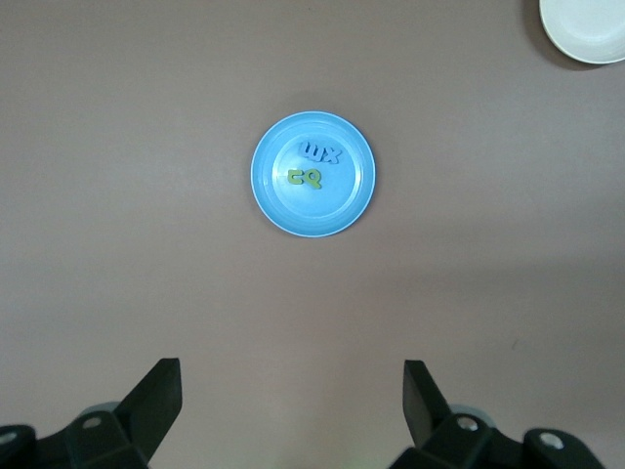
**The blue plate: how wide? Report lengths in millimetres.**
198mm

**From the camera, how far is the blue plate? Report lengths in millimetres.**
621mm

